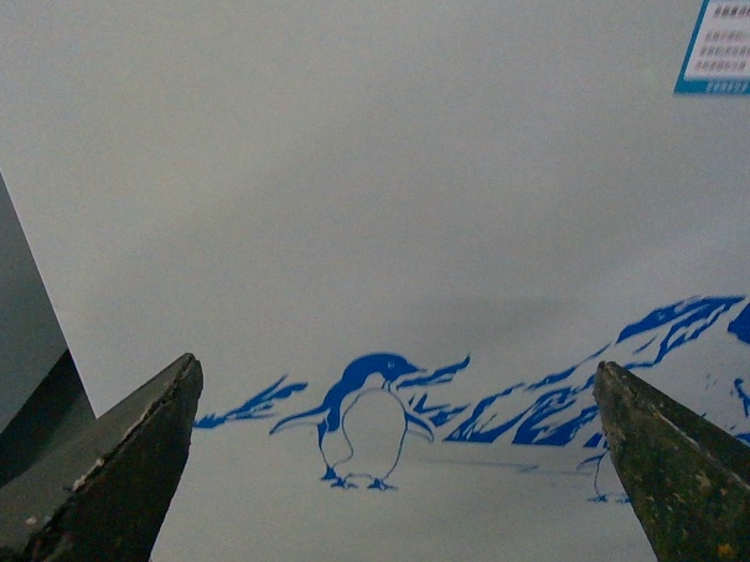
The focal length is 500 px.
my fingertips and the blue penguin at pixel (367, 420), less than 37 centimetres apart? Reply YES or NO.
YES.
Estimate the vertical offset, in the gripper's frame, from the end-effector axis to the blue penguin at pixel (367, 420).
16.4 centimetres down.
